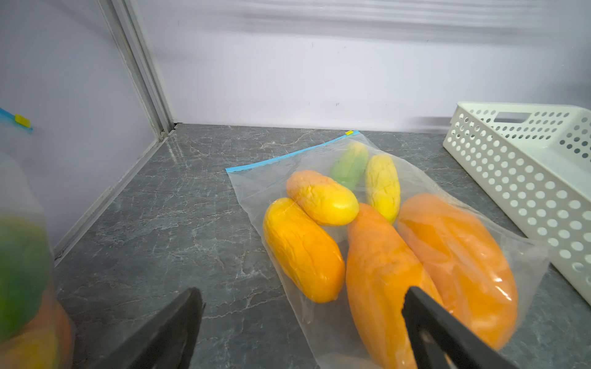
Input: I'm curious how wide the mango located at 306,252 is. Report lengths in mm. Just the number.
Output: 58
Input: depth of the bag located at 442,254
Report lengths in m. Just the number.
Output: 0.174
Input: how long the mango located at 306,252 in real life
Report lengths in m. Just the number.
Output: 0.109
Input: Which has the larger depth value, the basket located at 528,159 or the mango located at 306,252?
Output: basket
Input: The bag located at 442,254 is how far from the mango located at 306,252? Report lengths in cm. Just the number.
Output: 11.5
